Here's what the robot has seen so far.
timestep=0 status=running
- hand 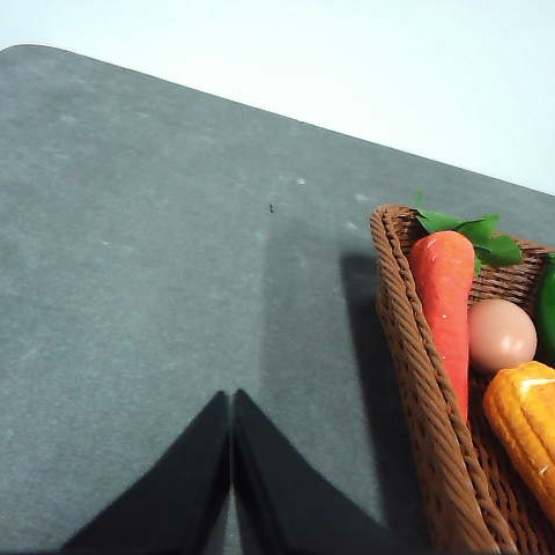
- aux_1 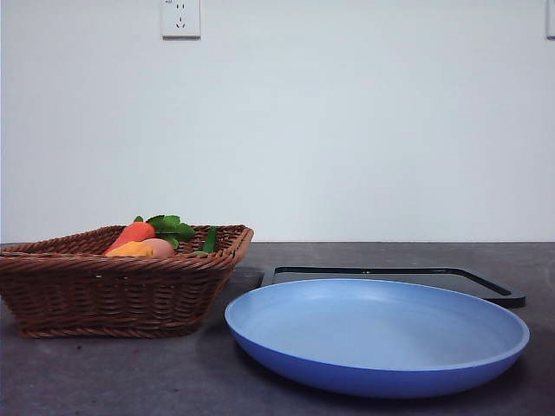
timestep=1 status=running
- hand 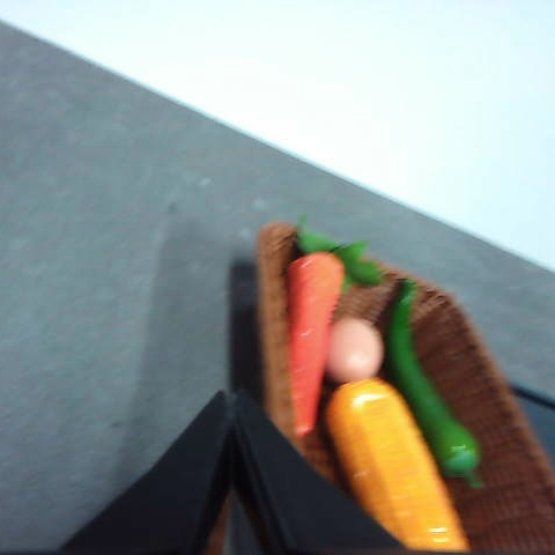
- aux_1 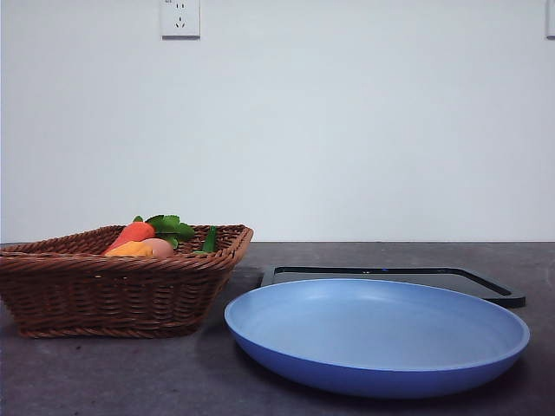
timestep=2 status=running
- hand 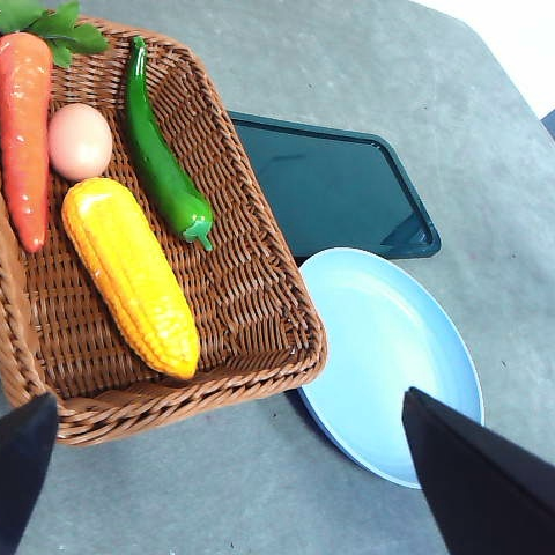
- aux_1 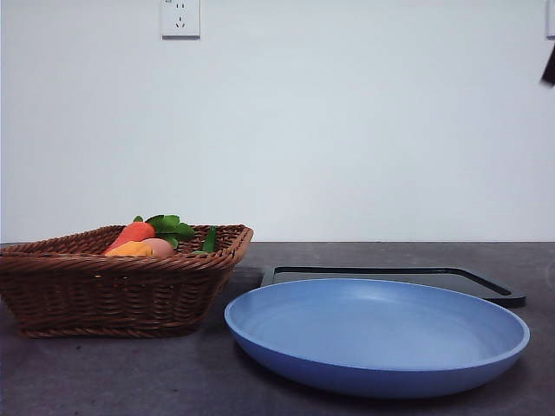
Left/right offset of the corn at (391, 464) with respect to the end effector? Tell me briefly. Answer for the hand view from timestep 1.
86 millimetres to the right, roughly.
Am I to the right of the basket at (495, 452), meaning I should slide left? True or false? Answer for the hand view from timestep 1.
false
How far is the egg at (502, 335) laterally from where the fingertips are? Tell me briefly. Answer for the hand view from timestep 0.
161 millimetres to the right or so.
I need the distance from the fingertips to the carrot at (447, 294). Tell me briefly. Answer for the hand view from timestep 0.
Approximately 241 millimetres.
